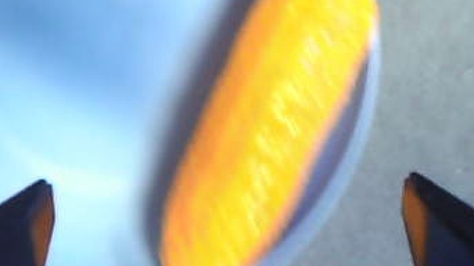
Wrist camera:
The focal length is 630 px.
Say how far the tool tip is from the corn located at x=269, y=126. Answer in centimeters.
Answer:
Approximately 12.7 centimetres.
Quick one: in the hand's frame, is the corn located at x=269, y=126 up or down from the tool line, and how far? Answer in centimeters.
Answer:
4.8 centimetres down.
